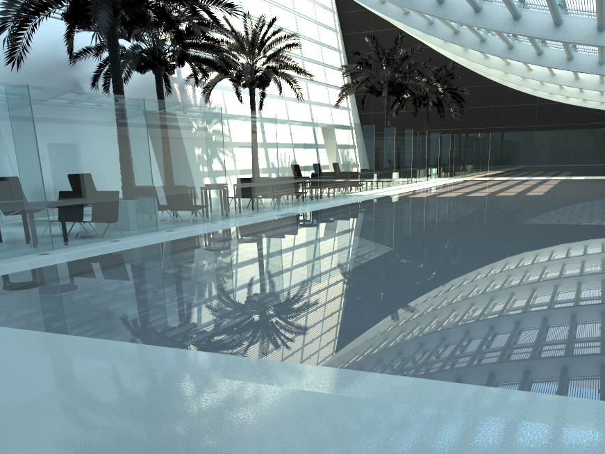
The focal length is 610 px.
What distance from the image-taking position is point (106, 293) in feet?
23.5

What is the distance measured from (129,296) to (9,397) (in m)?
3.21

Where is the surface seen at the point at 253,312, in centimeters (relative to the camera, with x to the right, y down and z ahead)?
(-49, 85, 605)

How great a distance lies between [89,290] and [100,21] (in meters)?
6.65

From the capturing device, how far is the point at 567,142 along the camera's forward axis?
1450 inches

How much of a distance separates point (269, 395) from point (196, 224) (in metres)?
11.2

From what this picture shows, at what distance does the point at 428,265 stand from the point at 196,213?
751 centimetres

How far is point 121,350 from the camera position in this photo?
4.86 metres

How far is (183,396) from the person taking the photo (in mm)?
3706

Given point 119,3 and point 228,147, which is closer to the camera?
point 119,3

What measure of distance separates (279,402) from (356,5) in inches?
1665

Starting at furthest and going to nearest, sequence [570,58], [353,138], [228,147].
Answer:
1. [353,138]
2. [570,58]
3. [228,147]

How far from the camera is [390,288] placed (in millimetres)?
6989

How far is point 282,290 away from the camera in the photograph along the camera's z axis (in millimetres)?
7087

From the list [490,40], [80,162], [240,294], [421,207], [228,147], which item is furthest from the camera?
[490,40]

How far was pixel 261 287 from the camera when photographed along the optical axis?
7.28 metres

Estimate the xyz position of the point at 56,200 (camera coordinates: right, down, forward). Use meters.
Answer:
(-4.24, -0.42, 10.88)

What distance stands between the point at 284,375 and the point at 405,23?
2065 centimetres

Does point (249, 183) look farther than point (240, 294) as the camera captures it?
Yes

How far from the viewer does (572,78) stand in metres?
26.2

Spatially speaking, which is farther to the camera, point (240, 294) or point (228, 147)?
point (228, 147)

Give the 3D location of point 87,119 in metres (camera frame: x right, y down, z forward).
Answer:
(-3.86, -1.87, 11.62)

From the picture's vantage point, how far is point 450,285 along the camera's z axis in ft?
23.3
